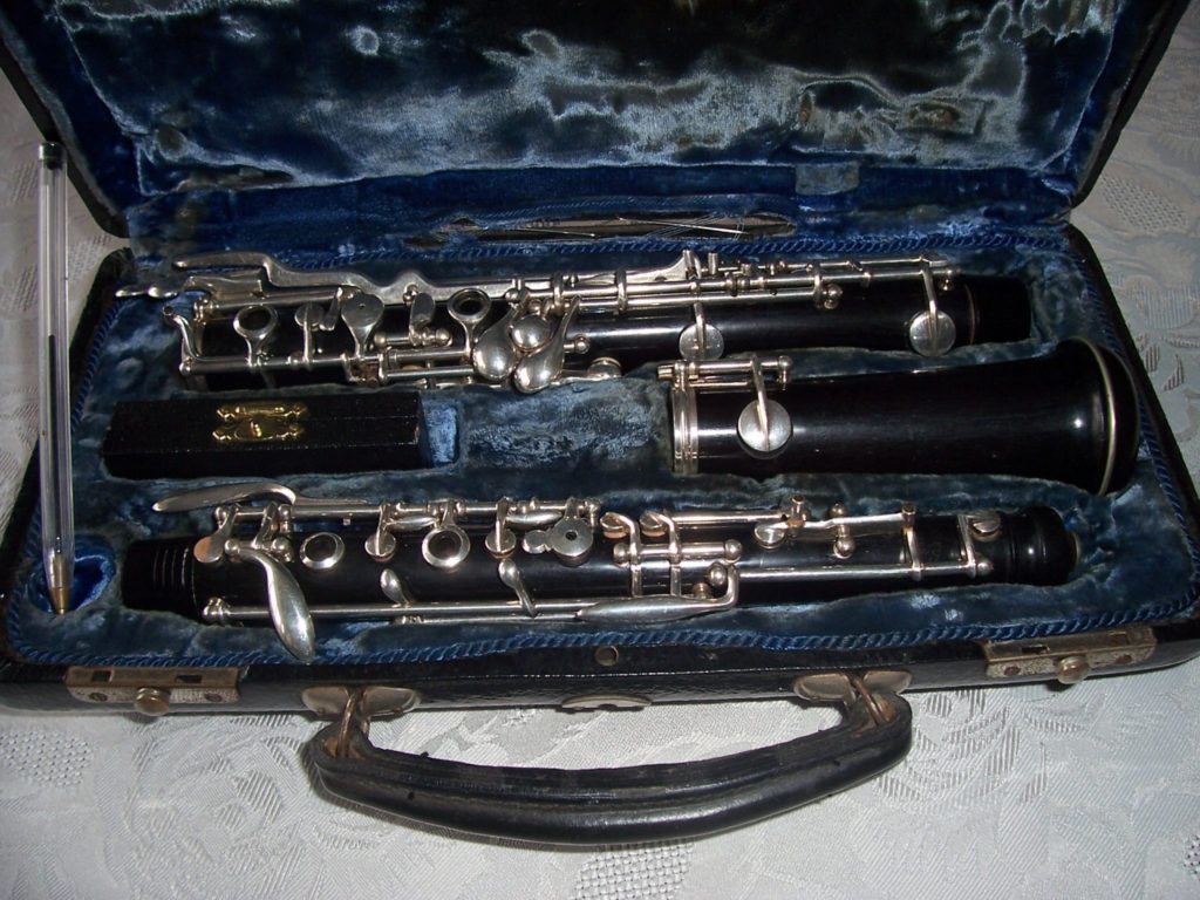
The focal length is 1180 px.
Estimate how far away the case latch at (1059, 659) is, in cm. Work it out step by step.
Edge pixels: (986, 667), (1156, 648)
Real size ≈ 4.2 cm
Size in the image = √((1156 − 986)² + (667 − 648)²) = 171 px
Depth = focal length × real size ÷ size in the image = 1180 × 4.2 ÷ 171 = 29.0 cm
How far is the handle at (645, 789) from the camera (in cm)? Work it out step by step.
Edge pixels: (303, 762), (912, 743)
Real size ≈ 14.6 cm
Size in the image = √((912 − 303)² + (762 − 743)²) = 609 px
Depth = focal length × real size ÷ size in the image = 1180 × 14.6 ÷ 609 = 28.3 cm
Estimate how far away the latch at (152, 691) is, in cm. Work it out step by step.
Edge pixels: (66, 689), (239, 689)
Real size ≈ 4.2 cm
Size in the image = 239 − 66 = 173 px
Depth = focal length × real size ÷ size in the image = 1180 × 4.2 ÷ 173 = 28.6 cm
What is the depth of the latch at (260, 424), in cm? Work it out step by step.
Edge pixels: (216, 413), (308, 413)
Real size ≈ 2.6 cm
Size in the image = 308 − 216 = 92 px
Depth = focal length × real size ÷ size in the image = 1180 × 2.6 ÷ 92 = 33.3 cm
